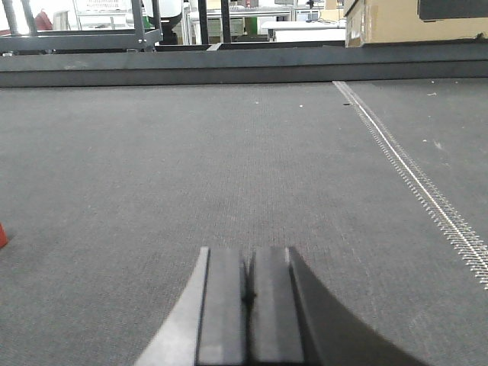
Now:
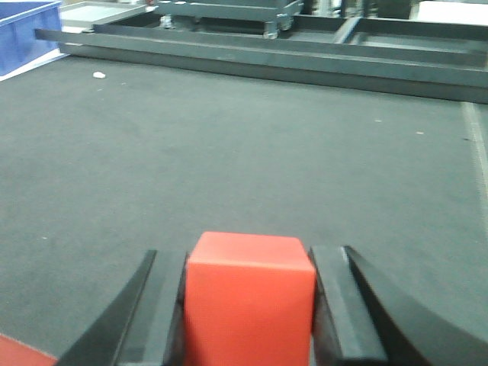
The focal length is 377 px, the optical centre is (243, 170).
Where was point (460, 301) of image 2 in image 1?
[397, 238]
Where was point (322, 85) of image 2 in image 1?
[193, 83]
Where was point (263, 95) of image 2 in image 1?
[126, 98]
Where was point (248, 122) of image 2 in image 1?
[108, 120]
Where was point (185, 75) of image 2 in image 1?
[26, 92]
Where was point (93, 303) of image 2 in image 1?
out of view
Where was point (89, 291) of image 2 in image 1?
out of view
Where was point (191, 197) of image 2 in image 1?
[24, 202]
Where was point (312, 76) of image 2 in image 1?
[180, 75]
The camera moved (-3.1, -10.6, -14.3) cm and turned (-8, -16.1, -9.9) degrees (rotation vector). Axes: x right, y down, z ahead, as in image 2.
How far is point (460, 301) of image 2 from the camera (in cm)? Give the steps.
In image 1: (397, 238)
Lens distortion: small
With the camera's turn undone = (397, 238) rotated by (8, 16.1, 9.9) degrees = (522, 231)
Disparity in y = 231 − 301 = -70 px
Pixels from centre = 231 − 170 = 61 px
Depth = (focal length × move down − pixels from centre × move ahead) / disparity = (377 × (-10.6) − 61 × (-14.3)) / (-70) = (-3996.2 − (-872.3)) / (-70) = -3123.9 / (-70) = 44.6 cm
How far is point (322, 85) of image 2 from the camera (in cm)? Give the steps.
In image 1: (193, 83)
Lens distortion: small
With the camera's turn undone = (193, 83) rotated by (8, 16.1, 9.9) degrees = (321, 26)
Disparity in y = 26 − 85 = -59 px
Pixels from centre = 26 − 170 = -144 px
Depth = (focal length × move down − pixels from centre × move ahead) / disparity = (377 × (-10.6) − (-144) × (-14.3)) / (-59) = (-3996.2 − 2059.2) / (-59) = -6055.4 / (-59) = 102.6 cm
